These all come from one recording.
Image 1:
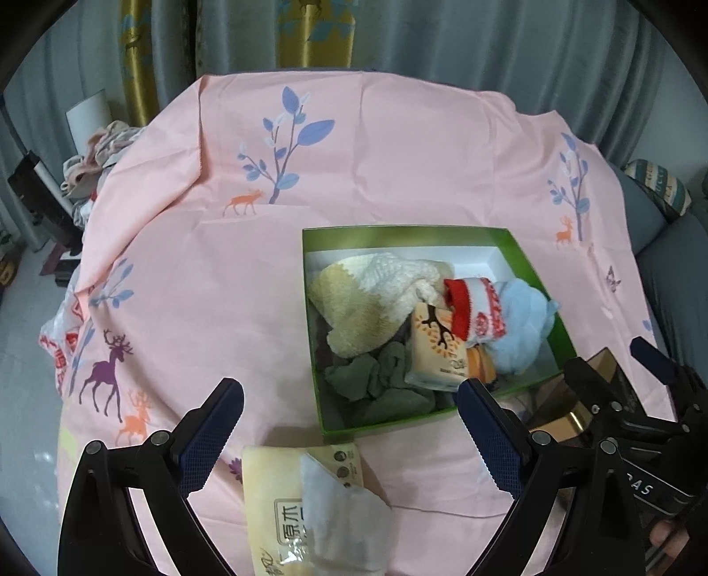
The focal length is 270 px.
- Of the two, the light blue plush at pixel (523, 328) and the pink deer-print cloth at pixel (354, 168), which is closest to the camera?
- The light blue plush
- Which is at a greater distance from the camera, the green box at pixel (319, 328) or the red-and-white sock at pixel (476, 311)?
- The green box
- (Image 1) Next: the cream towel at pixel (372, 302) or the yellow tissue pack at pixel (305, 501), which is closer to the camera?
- The yellow tissue pack
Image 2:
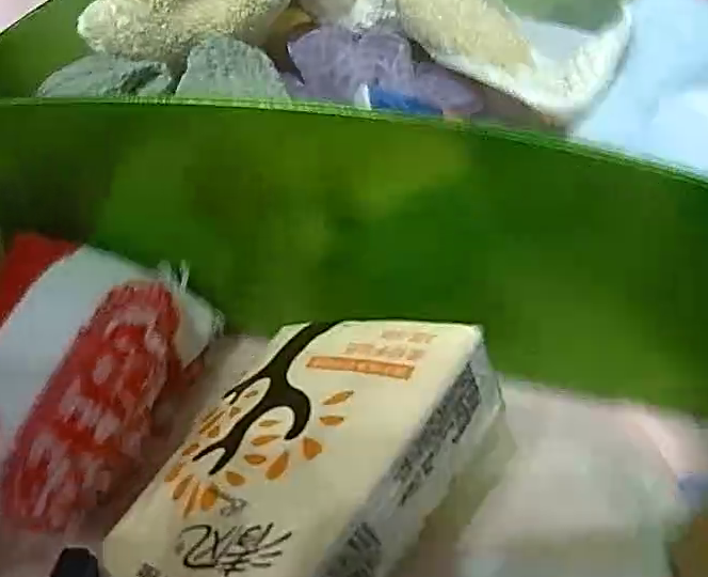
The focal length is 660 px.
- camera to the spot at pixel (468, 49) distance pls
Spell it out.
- Nineteen centimetres
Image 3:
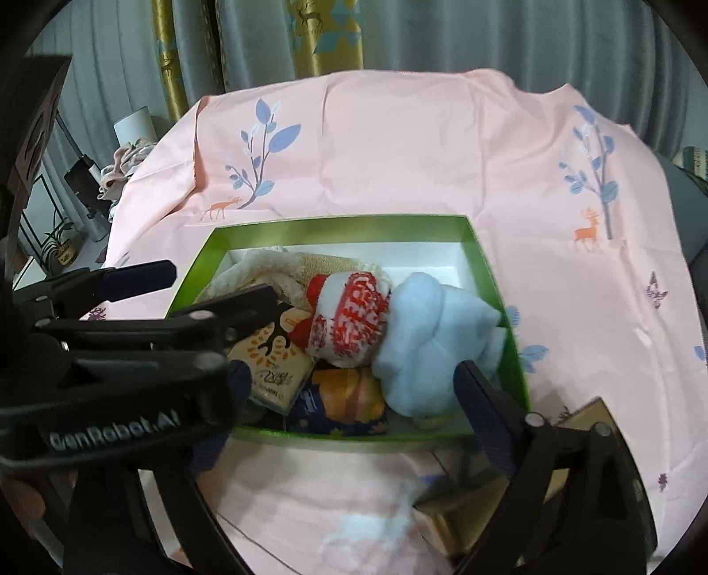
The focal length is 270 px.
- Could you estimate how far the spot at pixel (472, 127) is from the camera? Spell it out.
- Thirty-three centimetres
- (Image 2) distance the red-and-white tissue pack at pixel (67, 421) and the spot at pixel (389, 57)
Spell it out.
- Fourteen centimetres
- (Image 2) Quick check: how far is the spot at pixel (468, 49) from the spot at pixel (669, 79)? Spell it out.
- Six centimetres
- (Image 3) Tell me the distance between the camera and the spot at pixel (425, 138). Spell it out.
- Thirty-five centimetres
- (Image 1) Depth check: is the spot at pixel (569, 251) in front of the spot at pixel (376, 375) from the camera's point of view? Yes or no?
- No
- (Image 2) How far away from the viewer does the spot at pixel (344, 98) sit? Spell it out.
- Twenty centimetres
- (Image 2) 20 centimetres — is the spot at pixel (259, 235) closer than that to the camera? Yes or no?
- Yes
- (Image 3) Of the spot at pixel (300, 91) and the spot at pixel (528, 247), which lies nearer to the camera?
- The spot at pixel (528, 247)
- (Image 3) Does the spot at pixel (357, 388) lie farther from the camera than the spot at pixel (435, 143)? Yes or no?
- No
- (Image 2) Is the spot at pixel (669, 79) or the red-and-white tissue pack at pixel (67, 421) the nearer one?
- The red-and-white tissue pack at pixel (67, 421)
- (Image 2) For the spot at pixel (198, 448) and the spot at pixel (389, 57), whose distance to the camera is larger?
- The spot at pixel (389, 57)
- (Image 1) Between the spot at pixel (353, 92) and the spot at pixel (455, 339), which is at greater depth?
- The spot at pixel (353, 92)
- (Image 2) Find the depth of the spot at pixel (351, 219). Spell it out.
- Fourteen centimetres
